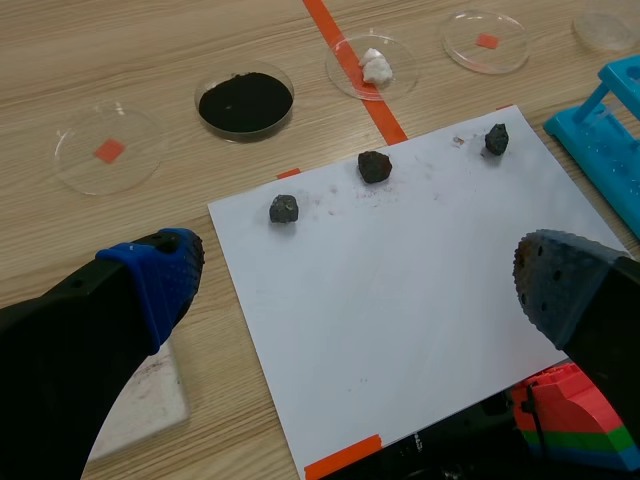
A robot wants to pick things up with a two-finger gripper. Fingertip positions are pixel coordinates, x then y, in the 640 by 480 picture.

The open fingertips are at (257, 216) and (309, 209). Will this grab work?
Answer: Yes

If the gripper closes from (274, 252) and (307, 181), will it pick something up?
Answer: Yes

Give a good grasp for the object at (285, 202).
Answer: [[255, 215], [311, 209]]

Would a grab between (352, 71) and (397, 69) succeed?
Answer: Yes

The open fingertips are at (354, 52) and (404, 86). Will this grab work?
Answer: Yes

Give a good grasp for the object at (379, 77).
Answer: [[350, 71], [399, 69]]

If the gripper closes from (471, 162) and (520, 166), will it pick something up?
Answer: No

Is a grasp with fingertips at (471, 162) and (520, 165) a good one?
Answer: No

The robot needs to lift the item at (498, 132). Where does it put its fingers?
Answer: [[471, 144], [513, 145]]

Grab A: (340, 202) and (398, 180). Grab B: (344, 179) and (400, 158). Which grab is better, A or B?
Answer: B

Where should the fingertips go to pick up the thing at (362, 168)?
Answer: [[348, 151], [397, 189]]

